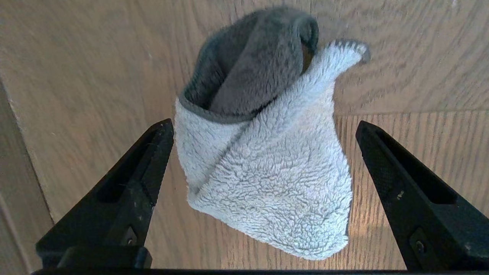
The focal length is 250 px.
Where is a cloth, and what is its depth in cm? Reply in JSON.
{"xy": [262, 157], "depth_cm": 13.2}
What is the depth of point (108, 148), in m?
0.199
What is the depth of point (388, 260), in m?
0.208
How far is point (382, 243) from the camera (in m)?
0.204
